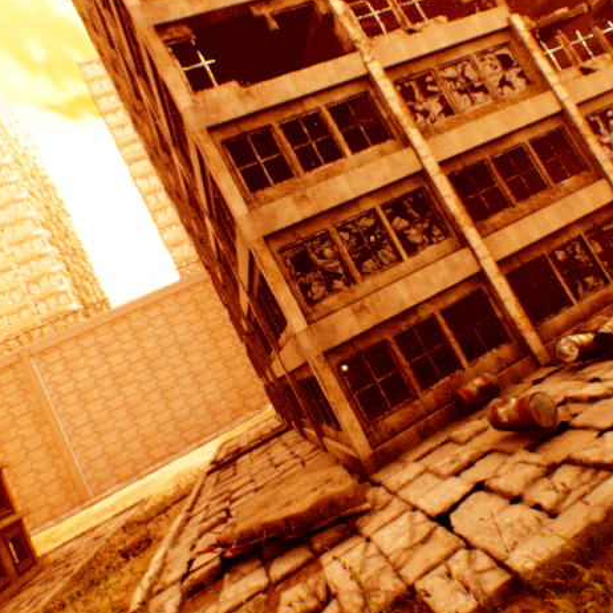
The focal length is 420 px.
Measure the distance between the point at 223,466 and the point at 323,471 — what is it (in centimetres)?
1510

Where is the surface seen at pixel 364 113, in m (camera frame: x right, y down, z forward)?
(2.84, -9.32, 20.30)

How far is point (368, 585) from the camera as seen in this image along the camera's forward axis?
5048 mm

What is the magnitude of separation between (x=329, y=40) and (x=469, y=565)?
68.1ft

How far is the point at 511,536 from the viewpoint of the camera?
4.51m

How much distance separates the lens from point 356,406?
373 inches

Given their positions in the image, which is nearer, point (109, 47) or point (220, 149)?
point (220, 149)

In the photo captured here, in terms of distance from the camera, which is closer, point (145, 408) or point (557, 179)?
point (557, 179)

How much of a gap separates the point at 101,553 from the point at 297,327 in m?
16.9

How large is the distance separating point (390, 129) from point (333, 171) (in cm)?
209

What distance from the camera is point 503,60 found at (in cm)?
1462

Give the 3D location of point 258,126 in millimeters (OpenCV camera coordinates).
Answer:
(-1172, -4467, 10586)

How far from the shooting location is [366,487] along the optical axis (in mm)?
8635

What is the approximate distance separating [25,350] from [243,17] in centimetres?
5049

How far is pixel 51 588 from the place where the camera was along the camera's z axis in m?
17.9

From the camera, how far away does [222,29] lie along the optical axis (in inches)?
471

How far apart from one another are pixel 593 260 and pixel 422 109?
595 inches

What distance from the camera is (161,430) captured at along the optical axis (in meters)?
50.6

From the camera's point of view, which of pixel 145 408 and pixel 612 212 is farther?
pixel 145 408

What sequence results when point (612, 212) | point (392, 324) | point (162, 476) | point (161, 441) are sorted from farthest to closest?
point (161, 441) > point (162, 476) > point (612, 212) > point (392, 324)

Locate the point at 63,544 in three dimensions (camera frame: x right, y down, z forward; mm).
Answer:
(-16771, 16497, 30475)

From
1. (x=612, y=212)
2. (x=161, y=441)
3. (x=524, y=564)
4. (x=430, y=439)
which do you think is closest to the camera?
(x=524, y=564)

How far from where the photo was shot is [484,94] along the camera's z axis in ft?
54.2
